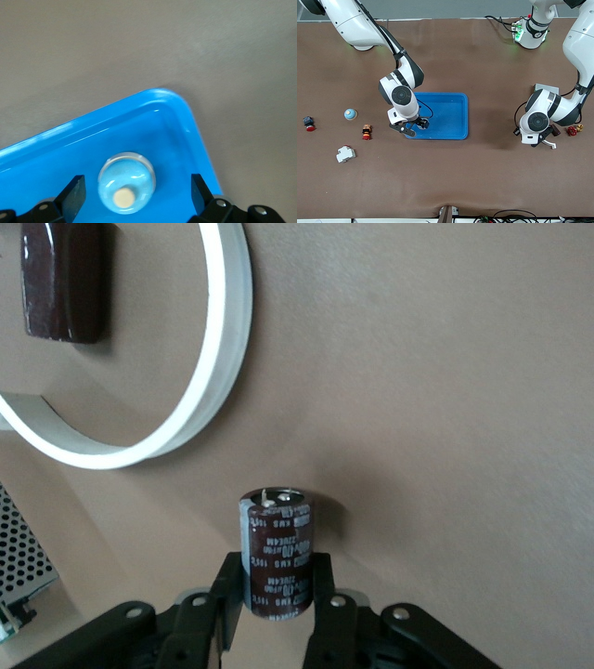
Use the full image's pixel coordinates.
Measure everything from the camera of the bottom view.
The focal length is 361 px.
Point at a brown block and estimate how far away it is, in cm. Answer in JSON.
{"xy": [63, 278], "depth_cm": 16.3}
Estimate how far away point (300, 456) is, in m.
0.163
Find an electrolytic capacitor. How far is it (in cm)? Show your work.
Position in the image: (276, 553)
Edges: (276, 487), (276, 620)
Size in the image = 620 - 487 = 133 px
Physical size ≈ 5.2 cm
Depth = focal length × physical size / size in the image = 361 × 5.2 / 133 = 14.1 cm
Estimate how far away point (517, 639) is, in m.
0.149
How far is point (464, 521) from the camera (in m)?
0.147
